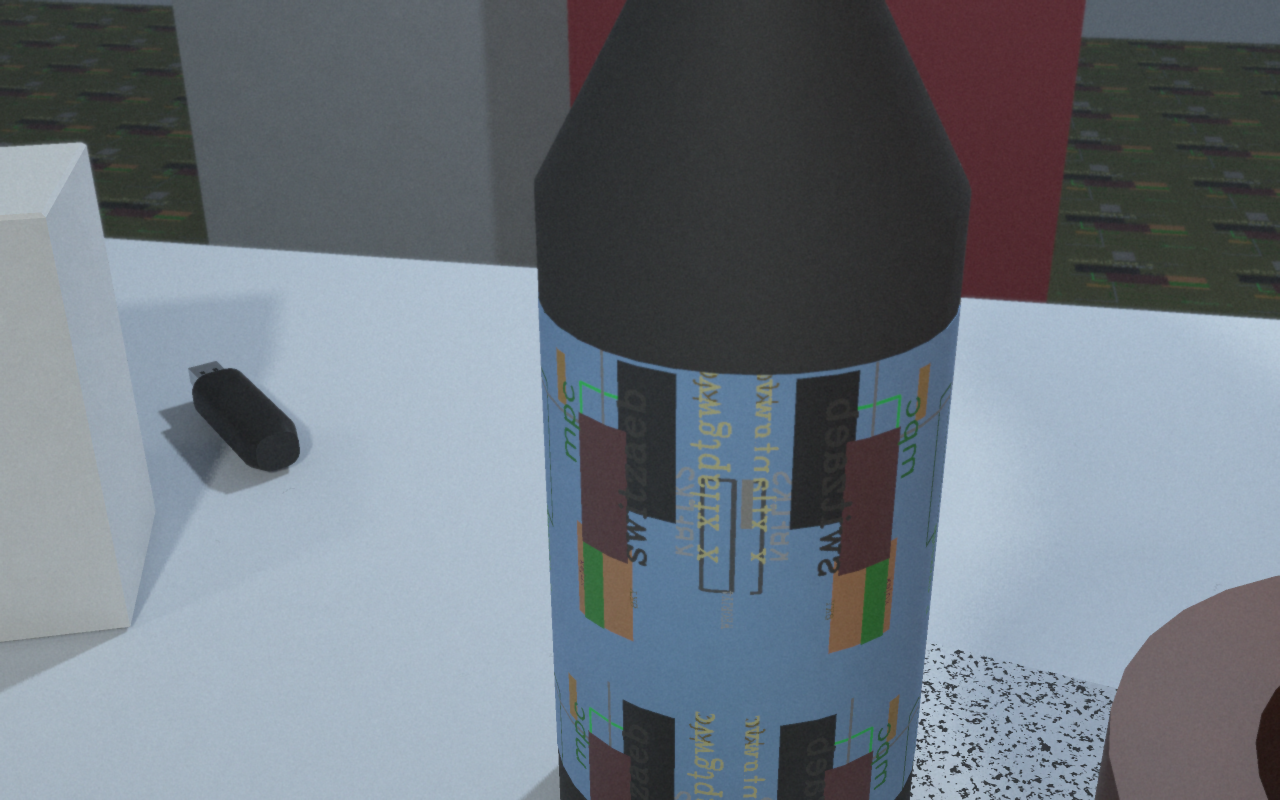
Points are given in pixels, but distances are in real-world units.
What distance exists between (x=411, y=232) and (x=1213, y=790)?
224.3 centimetres

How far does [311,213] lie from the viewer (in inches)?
93.29

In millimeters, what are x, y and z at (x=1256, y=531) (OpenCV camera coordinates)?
(142, 30, 321)

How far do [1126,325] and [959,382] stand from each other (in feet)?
0.233

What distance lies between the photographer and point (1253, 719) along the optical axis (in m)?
0.187

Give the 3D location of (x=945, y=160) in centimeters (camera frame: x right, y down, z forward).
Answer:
(4.0, -3.1, 18.2)

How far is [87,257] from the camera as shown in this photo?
0.925 ft

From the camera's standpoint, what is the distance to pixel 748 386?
0.175 meters

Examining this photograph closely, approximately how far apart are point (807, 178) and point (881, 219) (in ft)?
0.035

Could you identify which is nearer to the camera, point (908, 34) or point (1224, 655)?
point (1224, 655)

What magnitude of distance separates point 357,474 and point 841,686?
0.180 metres

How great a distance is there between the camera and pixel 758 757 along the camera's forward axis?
20.2cm

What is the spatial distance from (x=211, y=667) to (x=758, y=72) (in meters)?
0.175

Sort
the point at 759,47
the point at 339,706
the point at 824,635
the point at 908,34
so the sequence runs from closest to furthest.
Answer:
the point at 759,47 < the point at 824,635 < the point at 339,706 < the point at 908,34

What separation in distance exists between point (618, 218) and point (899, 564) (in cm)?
6.5

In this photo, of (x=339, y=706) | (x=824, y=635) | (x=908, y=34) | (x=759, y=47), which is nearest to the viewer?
(x=759, y=47)

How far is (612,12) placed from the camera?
1786mm

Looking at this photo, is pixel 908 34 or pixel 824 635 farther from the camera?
pixel 908 34

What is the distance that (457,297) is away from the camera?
0.452 m

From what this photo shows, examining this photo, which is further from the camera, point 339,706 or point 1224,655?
point 339,706

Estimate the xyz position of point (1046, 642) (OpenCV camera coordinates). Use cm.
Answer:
(8.3, 4.9, 28.4)

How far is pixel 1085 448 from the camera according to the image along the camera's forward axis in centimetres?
35.7

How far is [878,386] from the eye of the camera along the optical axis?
18.0 cm
